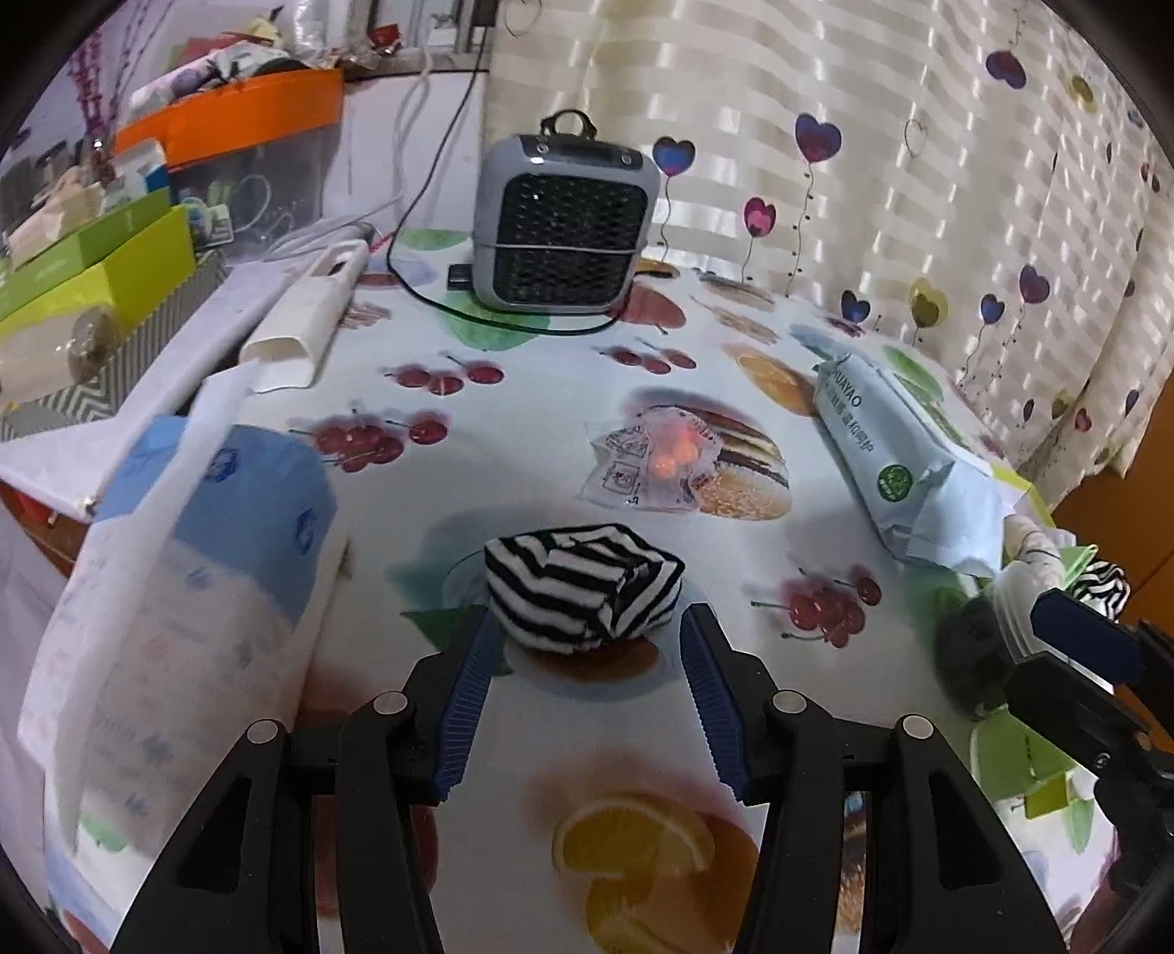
How long is the folded black-and-white striped cloth please?
approximately 0.072 metres
Along the viewing direction, how far away is the grey heater?
approximately 0.249 metres
Using depth, how far is the grey heater at [561, 223] from the folded black-and-white striped cloth at [584, 595]?
approximately 0.231 metres
distance from camera to the folded black-and-white striped cloth?
approximately 0.144 metres
